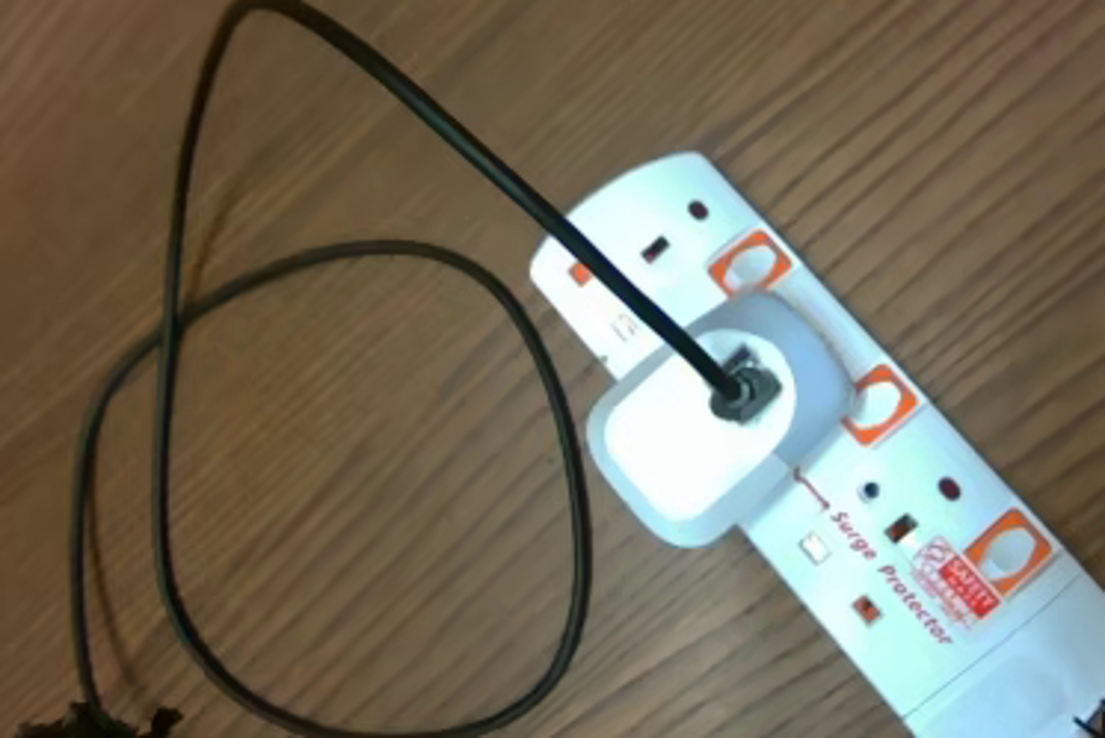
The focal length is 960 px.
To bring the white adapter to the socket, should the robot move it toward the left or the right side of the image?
right
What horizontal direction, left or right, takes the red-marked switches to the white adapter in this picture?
left
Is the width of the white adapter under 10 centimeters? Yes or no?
yes
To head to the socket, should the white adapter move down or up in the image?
down
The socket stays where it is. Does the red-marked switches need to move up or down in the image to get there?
down
